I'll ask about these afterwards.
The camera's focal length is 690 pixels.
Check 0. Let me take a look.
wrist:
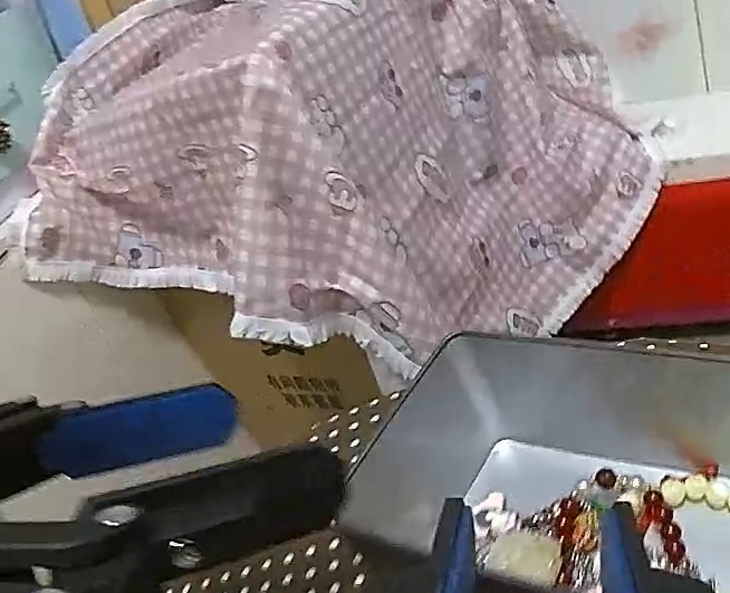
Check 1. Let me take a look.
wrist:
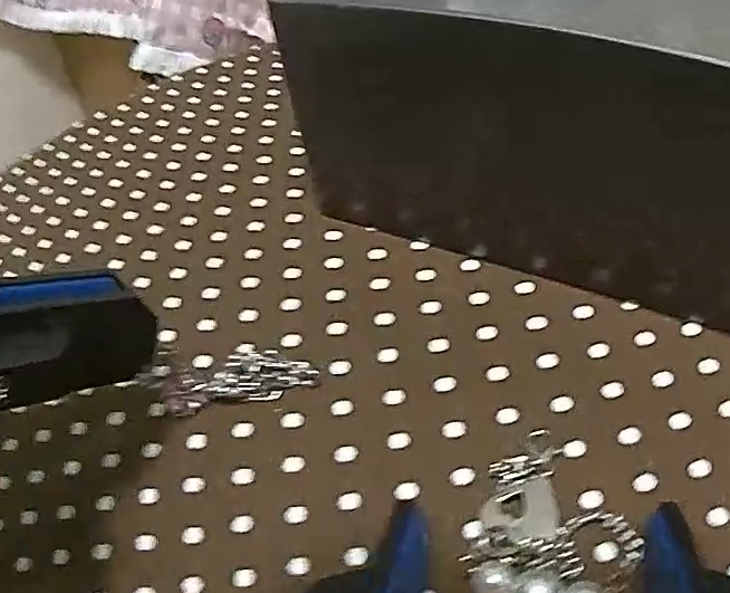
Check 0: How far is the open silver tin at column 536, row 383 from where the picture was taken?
259 mm

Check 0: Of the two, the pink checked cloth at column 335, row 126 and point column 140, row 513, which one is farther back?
The pink checked cloth at column 335, row 126

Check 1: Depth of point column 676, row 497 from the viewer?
122 mm

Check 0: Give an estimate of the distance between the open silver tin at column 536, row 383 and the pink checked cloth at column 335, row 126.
598 mm

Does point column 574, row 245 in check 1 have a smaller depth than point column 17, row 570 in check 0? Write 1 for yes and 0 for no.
0

